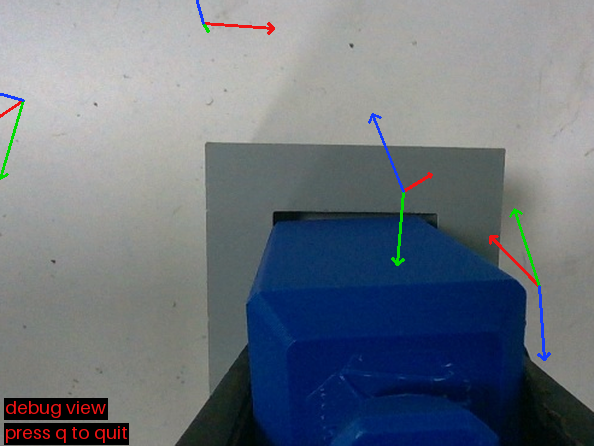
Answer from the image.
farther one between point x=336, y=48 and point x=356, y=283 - Point x=336, y=48.
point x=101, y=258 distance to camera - 22 cm.
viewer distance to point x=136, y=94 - 22 cm.
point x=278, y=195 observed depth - 14 cm.
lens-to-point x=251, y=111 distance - 22 cm.
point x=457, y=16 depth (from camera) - 21 cm.
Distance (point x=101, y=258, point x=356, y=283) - 18 cm.
